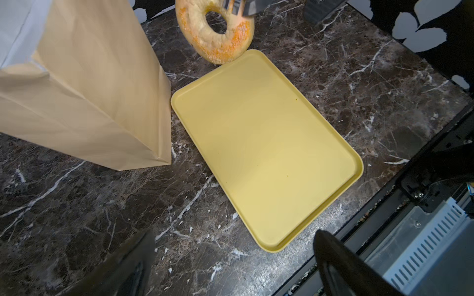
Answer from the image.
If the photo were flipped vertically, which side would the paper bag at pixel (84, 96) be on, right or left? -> left
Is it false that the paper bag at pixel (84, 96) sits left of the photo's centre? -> no
